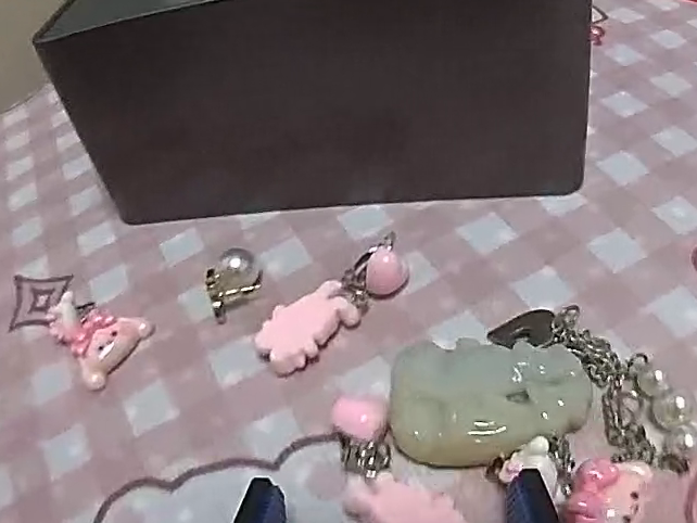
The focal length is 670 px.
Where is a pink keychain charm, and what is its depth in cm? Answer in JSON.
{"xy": [295, 333], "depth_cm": 15.5}
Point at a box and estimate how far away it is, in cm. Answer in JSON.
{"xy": [356, 43], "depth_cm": 14.8}
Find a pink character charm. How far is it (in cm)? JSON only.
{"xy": [103, 337], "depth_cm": 16.5}
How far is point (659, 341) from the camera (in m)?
0.148
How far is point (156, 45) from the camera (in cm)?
14.8
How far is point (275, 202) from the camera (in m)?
0.191
